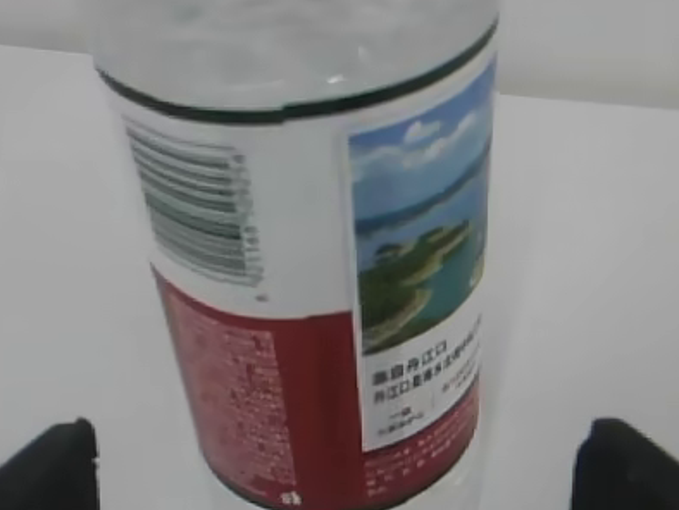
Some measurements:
From the camera's point of view, is the spot at (88,219) or the spot at (488,486) farther away?
a) the spot at (88,219)
b) the spot at (488,486)
a
ok so the spot at (14,445) and the spot at (52,102), which one is further away from the camera in this shot
a) the spot at (52,102)
b) the spot at (14,445)
a
I want to know how far the spot at (626,271) is from the camera.
a) 91.4 centimetres
b) 27.2 centimetres
c) 14.9 centimetres
d) 49.9 centimetres
b
What is the distance between the camera and the spot at (0,416)?
a) 23.8 centimetres
b) 11.0 centimetres
c) 5.0 centimetres
a
What's the distance to the spot at (173,454) from the camera position?
a) 13.0 centimetres
b) 22.4 centimetres
b
Judging from the image, how far is the spot at (626,271) from the spot at (173,454)?
a) 7.7 centimetres
b) 59.1 centimetres
c) 15.2 centimetres
d) 30.0 centimetres
c
